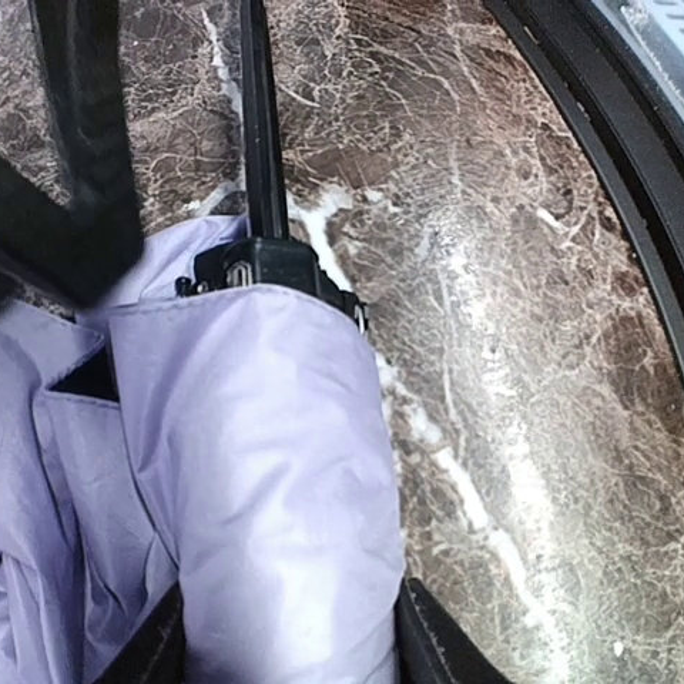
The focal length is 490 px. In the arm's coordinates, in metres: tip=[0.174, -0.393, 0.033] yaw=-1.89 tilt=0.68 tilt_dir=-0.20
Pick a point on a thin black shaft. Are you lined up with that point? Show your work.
Thin black shaft: pixel (265, 188)
Where the gripper would land if lowered straight down: (299, 603)
Gap right in the image ≈ -0.004 m
Gap up in the image ≈ 0.089 m
Image right, in the arm's axes = (cos(yaw), sin(yaw)) = (cos(-1.89), sin(-1.89)) = (-0.314, -0.949)
Image up, in the arm's axes = (-sin(yaw), cos(yaw)) = (0.949, -0.314)
Move = gap right × image right + gap up × image up = -0.004 × (-0.314, -0.949) + 0.089 × (0.949, -0.314) = (0.086, -0.024) m
Target = tip + move = (0.174, -0.393) + (0.086, -0.024) = (0.260, -0.417) m
Distance to move = √(0.086² + (-0.024)²) = 0.089 m
Lined up (within 0.02 m)? 0.089 ≥ 0.02, so no
